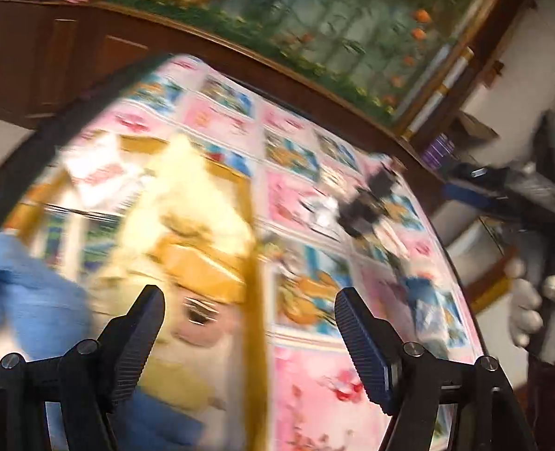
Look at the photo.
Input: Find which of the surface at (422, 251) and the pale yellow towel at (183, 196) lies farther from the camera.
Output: For the surface at (422, 251) versus the pale yellow towel at (183, 196), the deeper object is the surface at (422, 251).
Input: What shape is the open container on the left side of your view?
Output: Rectangular
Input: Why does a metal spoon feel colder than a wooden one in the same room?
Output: Metal conducts heat away from your hand faster than wood does.
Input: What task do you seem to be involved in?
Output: Sorting or tidying items on a table
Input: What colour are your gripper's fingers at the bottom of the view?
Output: Black
